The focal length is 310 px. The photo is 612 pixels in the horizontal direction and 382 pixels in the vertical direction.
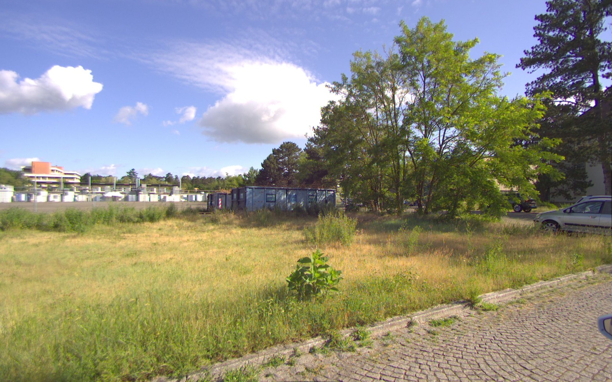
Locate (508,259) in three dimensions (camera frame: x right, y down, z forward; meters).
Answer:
(4.05, 1.29, 6.35)

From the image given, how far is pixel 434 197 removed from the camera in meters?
14.3

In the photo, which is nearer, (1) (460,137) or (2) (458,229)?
(2) (458,229)

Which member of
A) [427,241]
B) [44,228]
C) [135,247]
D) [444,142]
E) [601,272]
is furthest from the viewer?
[444,142]

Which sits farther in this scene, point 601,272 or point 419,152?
point 419,152

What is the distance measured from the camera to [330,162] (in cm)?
1806

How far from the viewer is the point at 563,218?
11950 mm

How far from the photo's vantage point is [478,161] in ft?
48.9

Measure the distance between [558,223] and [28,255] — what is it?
1534 centimetres

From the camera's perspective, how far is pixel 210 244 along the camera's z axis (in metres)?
8.96

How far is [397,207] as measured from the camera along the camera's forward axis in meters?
16.5

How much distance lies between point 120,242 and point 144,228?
122 inches

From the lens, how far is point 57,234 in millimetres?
10513

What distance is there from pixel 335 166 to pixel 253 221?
494cm

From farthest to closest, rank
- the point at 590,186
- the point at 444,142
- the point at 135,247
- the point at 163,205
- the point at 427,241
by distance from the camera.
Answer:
the point at 590,186, the point at 444,142, the point at 163,205, the point at 427,241, the point at 135,247

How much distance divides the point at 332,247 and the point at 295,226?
474 cm

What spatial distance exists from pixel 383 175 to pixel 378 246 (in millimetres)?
10935

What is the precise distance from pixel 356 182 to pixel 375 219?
219 inches

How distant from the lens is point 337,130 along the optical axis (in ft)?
65.0

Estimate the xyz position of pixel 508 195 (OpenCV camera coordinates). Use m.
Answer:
(8.42, 0.08, 13.23)

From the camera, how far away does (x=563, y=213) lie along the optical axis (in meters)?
11.9

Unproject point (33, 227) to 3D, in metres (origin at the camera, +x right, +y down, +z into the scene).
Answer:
(-10.39, 1.24, 11.86)

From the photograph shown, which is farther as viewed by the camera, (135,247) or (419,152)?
(419,152)
